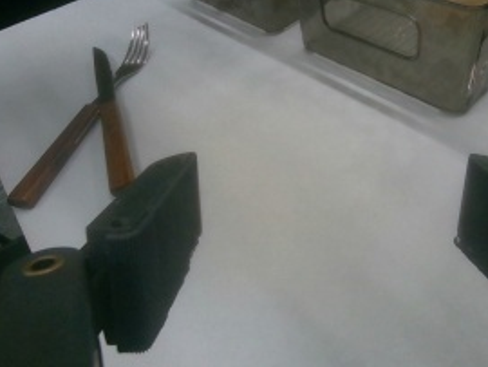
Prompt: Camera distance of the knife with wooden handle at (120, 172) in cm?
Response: 25.3

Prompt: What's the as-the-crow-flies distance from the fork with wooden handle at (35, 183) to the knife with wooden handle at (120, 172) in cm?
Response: 6.0

